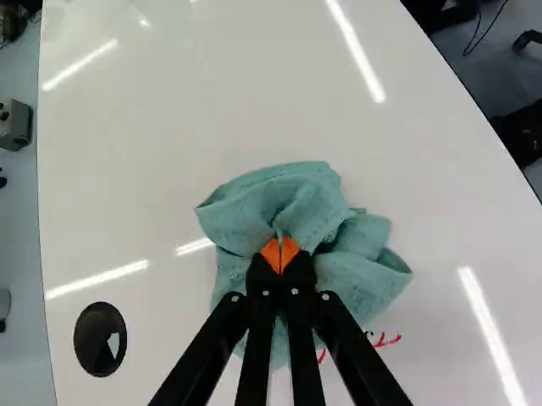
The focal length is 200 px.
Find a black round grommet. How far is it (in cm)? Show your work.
Position in the image: (100, 339)
Edges: (99, 302), (99, 377)
Size in the image = 377 - 302 = 75 px
Real size: about 8.6 cm
Depth = focal length * real size / size in the image = 200 * 8.6 / 75 = 22.9 cm
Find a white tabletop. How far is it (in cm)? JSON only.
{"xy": [170, 111], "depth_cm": 27.7}
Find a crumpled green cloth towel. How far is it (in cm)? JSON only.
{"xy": [296, 199], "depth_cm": 17.4}
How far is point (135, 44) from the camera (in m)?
0.32
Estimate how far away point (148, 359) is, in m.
0.22
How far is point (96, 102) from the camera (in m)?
0.31
